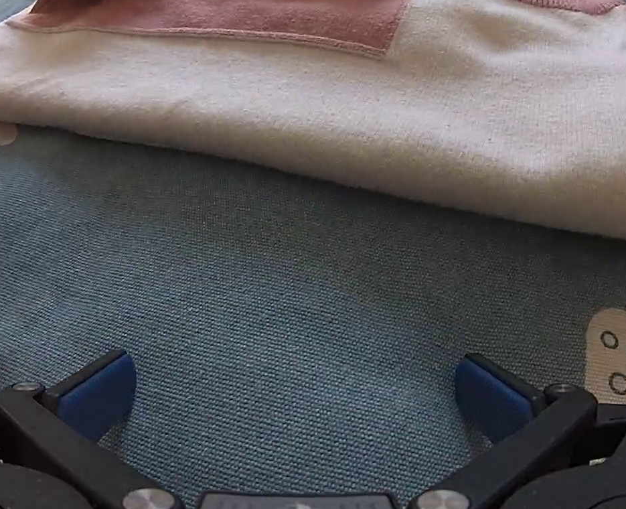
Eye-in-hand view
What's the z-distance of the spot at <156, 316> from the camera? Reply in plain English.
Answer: The z-distance from the camera to the spot at <156, 316> is 15.5 cm.
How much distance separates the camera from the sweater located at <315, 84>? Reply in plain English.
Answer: The depth at the sweater located at <315, 84> is 20.9 cm.
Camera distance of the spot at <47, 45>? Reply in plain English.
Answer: The depth at the spot at <47, 45> is 25.6 cm.
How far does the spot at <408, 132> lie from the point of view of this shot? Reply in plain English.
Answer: In this image, the depth of the spot at <408, 132> is roughly 18.0 cm.
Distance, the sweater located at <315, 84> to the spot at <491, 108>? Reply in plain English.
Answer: Measured point to point, the sweater located at <315, 84> and the spot at <491, 108> are 7.6 cm apart.
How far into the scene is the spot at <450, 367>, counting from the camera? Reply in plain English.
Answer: Seen from the camera, the spot at <450, 367> lies at a depth of 14.0 cm.
